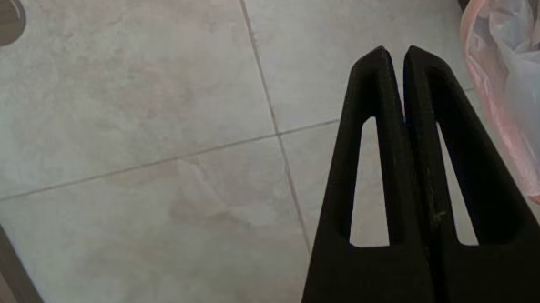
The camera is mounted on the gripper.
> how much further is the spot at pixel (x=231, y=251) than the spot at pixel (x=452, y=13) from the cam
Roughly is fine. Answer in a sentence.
I'd say 128 mm.
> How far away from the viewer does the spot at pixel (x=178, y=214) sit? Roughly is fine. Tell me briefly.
Close to 660 mm.
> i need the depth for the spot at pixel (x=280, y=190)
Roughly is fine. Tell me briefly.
About 647 mm from the camera.
